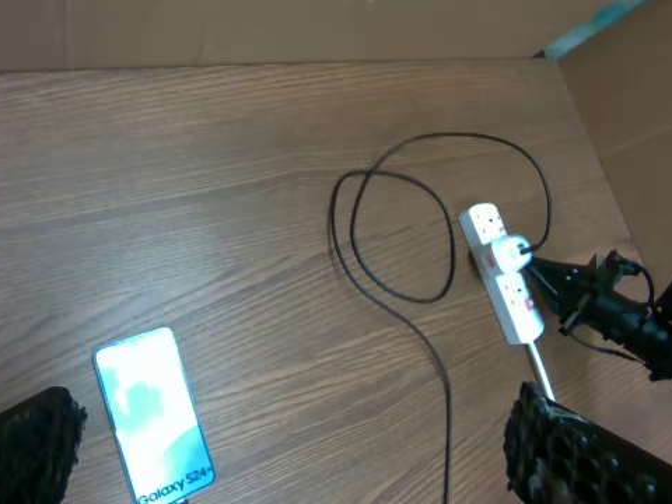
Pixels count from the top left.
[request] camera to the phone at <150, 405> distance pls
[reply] 43.7 centimeters
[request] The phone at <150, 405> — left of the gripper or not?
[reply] Yes
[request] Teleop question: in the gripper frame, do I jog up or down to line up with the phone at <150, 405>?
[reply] Down
